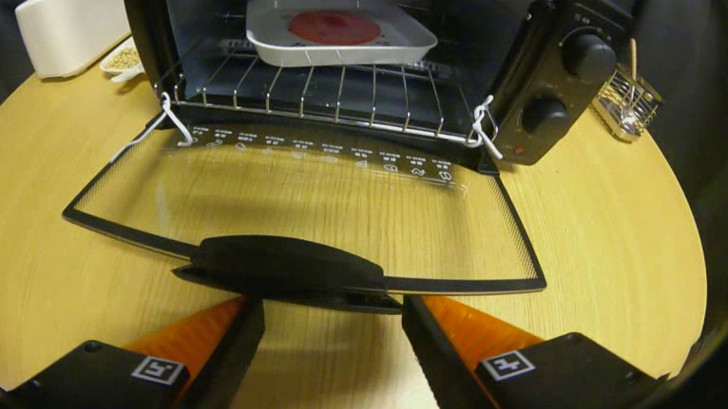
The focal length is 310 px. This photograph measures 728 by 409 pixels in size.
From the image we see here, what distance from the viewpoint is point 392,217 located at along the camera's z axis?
0.225 metres

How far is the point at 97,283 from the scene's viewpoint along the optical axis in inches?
6.01

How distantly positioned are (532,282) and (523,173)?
4.80 inches

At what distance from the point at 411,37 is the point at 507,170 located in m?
0.163

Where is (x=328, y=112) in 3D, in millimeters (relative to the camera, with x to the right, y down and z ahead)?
(-27, -81, 228)

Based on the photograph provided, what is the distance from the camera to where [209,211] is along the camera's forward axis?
0.202 metres

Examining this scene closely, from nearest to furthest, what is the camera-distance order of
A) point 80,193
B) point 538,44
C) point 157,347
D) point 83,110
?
point 157,347 < point 538,44 < point 80,193 < point 83,110

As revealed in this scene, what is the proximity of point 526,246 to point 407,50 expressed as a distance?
203 millimetres

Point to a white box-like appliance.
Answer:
(71, 19)

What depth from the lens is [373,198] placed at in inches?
9.07

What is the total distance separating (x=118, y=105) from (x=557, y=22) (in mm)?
399

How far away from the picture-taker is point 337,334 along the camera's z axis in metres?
0.172

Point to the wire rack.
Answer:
(309,95)

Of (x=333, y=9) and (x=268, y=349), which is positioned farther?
(x=333, y=9)

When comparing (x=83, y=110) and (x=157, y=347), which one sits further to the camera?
(x=83, y=110)

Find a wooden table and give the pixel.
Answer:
(4, 261)

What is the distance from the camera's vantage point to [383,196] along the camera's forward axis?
0.762 feet

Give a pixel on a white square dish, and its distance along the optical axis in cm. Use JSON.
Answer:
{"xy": [341, 39], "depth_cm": 20.9}

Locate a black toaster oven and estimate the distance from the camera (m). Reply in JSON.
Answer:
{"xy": [555, 71], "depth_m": 0.163}

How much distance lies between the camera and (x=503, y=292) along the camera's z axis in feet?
0.666

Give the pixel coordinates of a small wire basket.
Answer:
(626,100)

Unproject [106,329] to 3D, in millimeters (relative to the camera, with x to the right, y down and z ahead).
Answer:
(-165, 106, 137)

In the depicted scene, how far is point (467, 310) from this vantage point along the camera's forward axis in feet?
0.422
